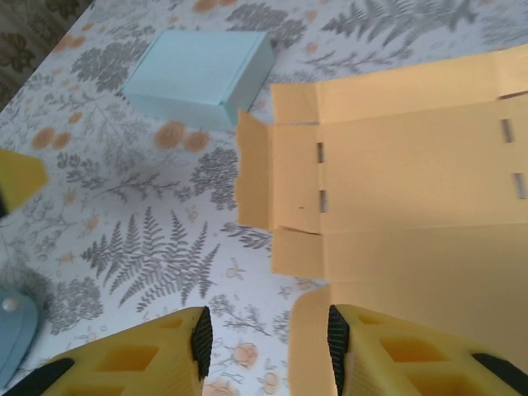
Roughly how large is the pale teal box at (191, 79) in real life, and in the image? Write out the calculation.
Actual size ≈ 16.0 cm
Endpoints: (128, 78), (263, 81)
Size in pixels = √((263 − 128)² + (81 − 78)²) = 135 px
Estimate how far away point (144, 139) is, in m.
0.387
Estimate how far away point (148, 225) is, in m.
0.327
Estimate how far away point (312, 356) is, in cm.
22.3
